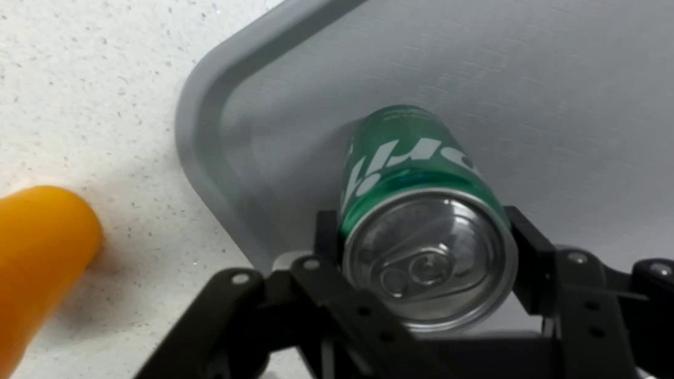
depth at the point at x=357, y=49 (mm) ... 231
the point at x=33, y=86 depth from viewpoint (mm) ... 244
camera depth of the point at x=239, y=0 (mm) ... 225
